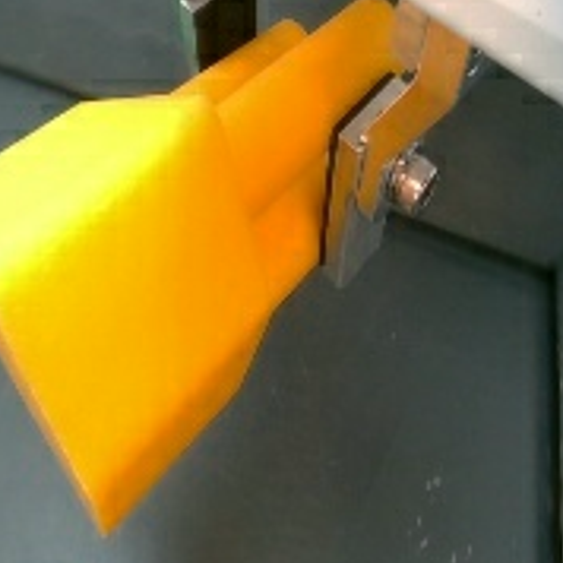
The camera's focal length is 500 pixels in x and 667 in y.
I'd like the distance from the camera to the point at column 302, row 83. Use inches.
4 in
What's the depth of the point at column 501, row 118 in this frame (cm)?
27 cm
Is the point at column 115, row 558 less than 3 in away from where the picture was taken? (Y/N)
N
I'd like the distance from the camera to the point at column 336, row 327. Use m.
0.26 m
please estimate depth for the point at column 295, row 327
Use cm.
25 cm
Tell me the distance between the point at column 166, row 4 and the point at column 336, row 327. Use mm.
176 mm
